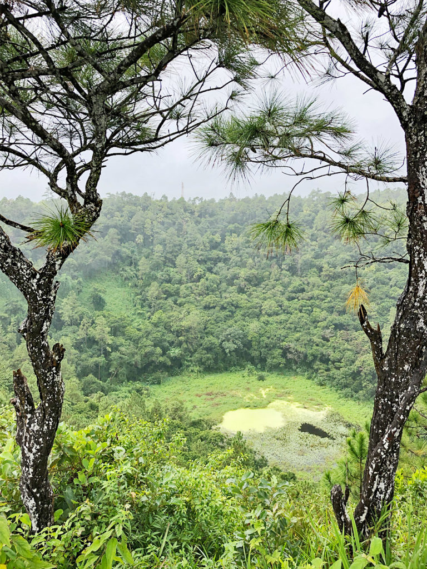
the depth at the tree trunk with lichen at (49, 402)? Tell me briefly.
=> Roughly 7.9 ft.
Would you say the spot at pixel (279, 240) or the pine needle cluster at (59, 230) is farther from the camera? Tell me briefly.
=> the spot at pixel (279, 240)
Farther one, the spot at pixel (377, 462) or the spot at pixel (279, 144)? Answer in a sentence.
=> The spot at pixel (279, 144) is deeper.
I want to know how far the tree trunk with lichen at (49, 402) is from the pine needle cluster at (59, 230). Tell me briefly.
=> roughly 3.4 ft
